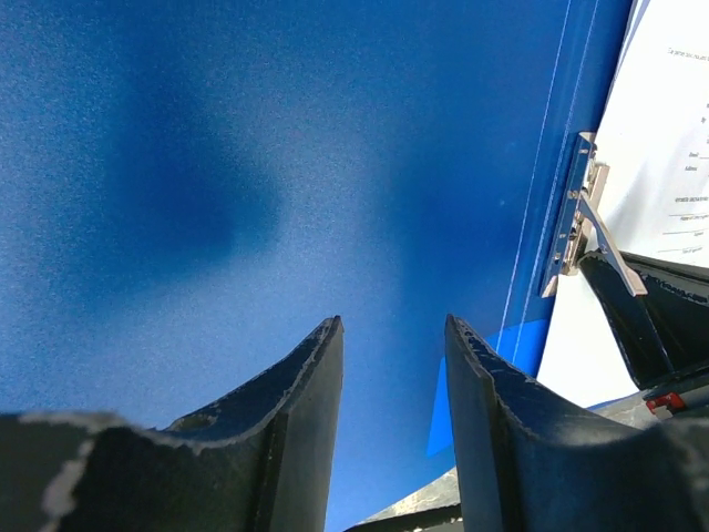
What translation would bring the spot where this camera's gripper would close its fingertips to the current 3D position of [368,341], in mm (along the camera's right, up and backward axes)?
(-5, -19, -94)

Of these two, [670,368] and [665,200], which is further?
[665,200]

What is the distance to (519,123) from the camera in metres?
0.227

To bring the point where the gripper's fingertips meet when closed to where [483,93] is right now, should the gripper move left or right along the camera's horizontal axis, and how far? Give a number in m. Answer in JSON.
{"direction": "right", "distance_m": 0.046}

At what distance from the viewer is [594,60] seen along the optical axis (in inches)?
9.08

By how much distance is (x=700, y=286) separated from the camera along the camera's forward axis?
0.219m

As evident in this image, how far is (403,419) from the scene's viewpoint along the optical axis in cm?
27.8

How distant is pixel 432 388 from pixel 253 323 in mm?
119

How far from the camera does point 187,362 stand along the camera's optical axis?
20.7cm

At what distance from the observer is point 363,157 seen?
0.661 ft

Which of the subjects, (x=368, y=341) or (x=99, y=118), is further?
(x=368, y=341)

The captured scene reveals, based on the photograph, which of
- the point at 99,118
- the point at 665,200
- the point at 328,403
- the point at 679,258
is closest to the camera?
the point at 328,403

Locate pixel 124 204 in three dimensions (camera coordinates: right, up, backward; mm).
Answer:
(-78, 21, -173)

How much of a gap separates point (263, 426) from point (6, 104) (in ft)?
0.452

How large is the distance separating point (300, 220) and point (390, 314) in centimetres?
7.1

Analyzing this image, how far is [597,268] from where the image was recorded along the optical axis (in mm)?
262

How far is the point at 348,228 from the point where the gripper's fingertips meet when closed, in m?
0.074

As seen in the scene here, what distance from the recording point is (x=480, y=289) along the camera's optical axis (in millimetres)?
261

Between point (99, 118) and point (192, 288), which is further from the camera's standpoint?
point (192, 288)

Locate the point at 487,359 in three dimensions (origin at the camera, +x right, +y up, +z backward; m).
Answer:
(0.029, -0.020, -0.102)

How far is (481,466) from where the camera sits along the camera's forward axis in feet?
0.265

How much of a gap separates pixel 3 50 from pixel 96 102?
0.024 meters

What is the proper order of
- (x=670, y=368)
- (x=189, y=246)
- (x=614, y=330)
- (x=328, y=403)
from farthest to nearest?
(x=614, y=330), (x=670, y=368), (x=189, y=246), (x=328, y=403)

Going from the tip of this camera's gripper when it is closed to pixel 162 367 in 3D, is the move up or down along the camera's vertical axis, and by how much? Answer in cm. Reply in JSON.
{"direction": "down", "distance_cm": 2.2}

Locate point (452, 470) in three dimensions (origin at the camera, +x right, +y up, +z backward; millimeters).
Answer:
(67, -140, -321)

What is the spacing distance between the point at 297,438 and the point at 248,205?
12.7cm

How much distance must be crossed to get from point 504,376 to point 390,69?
141mm
